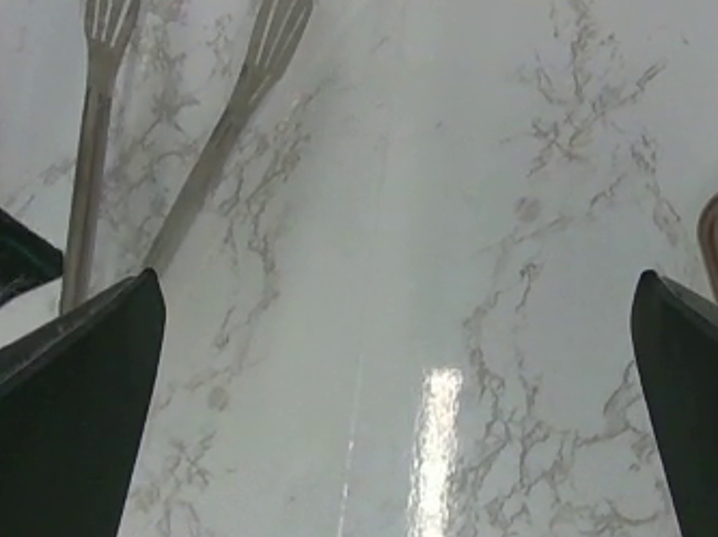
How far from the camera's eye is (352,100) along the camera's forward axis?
0.462 meters

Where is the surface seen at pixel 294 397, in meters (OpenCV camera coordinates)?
(-0.033, 0.066, 0.447)

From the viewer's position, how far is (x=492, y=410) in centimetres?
40.4

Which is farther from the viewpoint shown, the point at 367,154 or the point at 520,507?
the point at 367,154

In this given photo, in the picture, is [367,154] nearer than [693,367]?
No

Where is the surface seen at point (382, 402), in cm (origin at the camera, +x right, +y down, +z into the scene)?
(1.2, 6.5, 42.7)

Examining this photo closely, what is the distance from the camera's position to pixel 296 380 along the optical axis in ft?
1.471

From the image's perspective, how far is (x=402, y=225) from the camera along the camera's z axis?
0.438 m

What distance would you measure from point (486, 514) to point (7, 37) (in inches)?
17.63

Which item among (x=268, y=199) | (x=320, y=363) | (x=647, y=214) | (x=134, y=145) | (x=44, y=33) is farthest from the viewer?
(x=44, y=33)

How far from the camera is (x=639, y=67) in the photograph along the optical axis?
0.399 meters

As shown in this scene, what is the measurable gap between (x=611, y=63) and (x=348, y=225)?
0.159 meters

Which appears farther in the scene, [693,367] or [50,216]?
[50,216]

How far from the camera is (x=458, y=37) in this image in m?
0.442

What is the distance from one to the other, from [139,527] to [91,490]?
375 millimetres

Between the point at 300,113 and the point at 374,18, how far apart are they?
68 mm

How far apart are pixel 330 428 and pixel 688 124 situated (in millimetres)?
231

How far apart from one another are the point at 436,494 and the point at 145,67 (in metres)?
0.312

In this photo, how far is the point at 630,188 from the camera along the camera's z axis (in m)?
0.393

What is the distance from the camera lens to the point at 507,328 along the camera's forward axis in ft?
1.335

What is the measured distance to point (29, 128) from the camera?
0.559 m

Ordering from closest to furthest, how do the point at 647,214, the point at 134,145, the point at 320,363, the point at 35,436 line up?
the point at 35,436 → the point at 647,214 → the point at 320,363 → the point at 134,145

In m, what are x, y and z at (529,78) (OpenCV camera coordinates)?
(0.088, -0.097, 0.421)
